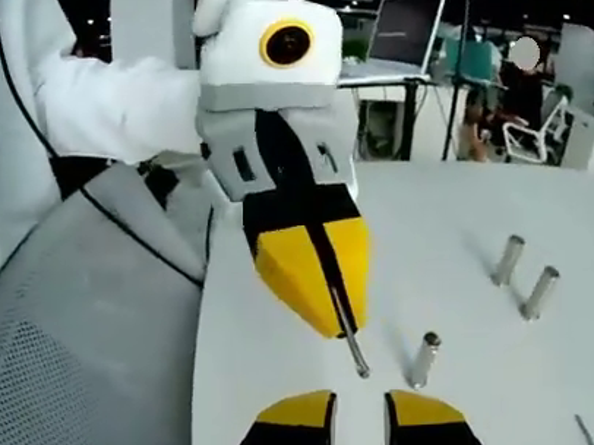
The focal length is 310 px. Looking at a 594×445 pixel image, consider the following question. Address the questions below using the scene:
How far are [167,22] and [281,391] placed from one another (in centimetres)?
456.3

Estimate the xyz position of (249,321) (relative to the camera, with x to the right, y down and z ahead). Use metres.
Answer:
(-0.050, 0.098, 0.299)

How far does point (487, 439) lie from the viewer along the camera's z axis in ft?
0.54

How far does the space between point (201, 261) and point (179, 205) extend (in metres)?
0.45

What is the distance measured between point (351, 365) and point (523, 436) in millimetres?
168

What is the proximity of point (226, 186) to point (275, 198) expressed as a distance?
0.077ft

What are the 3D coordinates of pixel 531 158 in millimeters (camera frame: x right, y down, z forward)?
(1639, -511, 1717)

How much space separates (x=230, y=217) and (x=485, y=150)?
211.9cm

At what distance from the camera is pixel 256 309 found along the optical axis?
31.2 centimetres

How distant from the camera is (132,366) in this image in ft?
0.78

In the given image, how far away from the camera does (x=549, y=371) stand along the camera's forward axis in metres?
0.20

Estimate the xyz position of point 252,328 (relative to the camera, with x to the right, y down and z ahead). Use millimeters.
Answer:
(-46, 103, 290)

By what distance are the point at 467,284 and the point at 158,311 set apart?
1.131 feet

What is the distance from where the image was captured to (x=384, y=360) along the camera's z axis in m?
0.25

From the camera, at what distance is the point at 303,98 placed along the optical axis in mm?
168

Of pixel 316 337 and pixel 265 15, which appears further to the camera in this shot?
pixel 316 337

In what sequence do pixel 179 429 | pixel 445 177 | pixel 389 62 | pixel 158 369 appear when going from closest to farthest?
pixel 179 429, pixel 158 369, pixel 445 177, pixel 389 62

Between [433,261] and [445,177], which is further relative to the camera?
[445,177]

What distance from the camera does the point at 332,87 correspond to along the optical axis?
16.7cm

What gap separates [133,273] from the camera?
0.28 metres

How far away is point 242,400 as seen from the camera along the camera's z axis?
0.737 feet

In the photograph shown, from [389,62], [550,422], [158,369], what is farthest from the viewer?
[389,62]
